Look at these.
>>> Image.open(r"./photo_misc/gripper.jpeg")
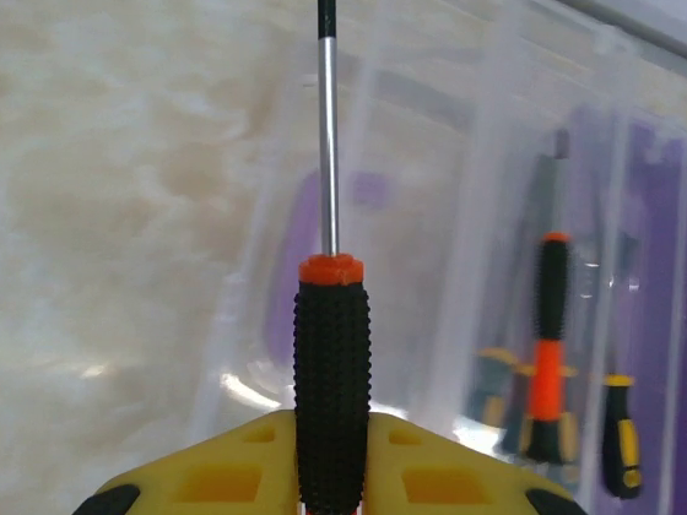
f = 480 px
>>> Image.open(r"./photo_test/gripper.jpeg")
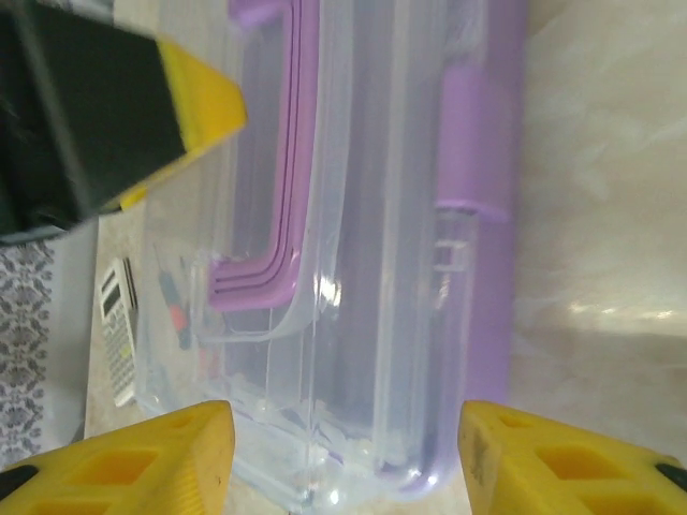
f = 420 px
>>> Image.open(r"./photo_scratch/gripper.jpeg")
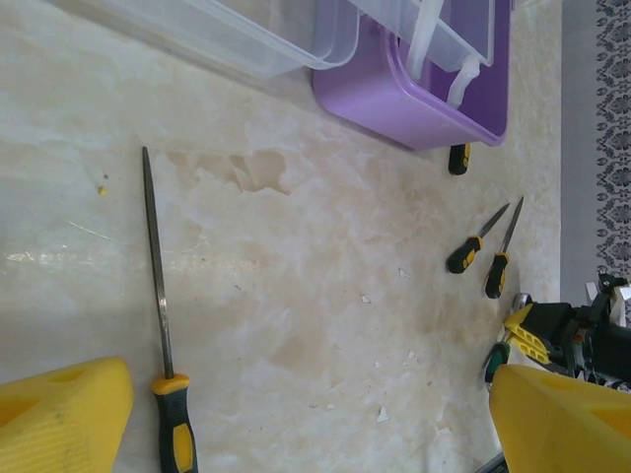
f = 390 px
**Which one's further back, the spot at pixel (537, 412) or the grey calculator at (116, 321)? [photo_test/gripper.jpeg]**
grey calculator at (116, 321)

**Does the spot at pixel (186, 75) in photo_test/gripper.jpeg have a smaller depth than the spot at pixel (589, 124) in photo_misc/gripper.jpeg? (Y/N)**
Y

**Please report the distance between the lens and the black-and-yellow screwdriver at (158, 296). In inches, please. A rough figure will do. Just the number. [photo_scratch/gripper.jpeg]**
7

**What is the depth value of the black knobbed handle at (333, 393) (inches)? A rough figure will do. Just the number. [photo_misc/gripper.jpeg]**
3

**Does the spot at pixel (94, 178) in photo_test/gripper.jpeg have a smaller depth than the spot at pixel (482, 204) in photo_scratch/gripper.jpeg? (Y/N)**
Y

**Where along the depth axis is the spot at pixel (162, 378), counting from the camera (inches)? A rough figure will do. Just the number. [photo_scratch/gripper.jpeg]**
7

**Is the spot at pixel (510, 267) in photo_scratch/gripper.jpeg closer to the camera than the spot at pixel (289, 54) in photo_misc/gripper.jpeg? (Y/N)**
N

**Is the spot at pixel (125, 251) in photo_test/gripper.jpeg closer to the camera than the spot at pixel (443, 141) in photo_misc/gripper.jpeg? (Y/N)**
N

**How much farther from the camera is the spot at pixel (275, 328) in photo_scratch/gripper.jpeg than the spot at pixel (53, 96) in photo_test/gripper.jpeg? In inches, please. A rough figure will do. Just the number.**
5

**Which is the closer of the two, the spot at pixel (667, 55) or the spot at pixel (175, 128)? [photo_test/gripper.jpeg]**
spot at pixel (175, 128)

